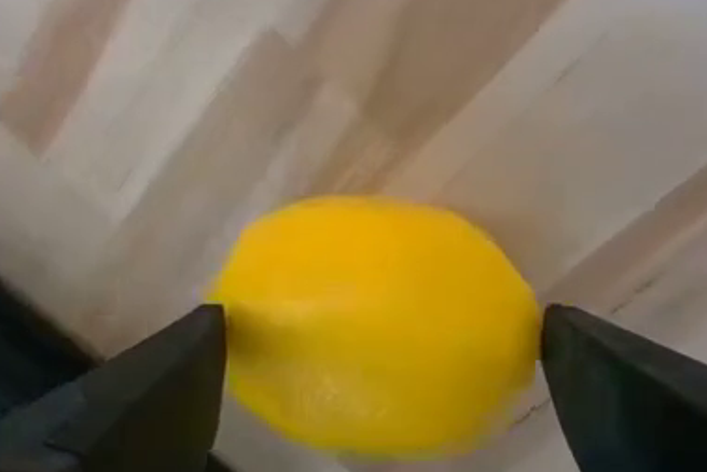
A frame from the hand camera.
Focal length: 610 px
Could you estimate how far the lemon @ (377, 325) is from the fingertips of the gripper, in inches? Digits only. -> 0.2
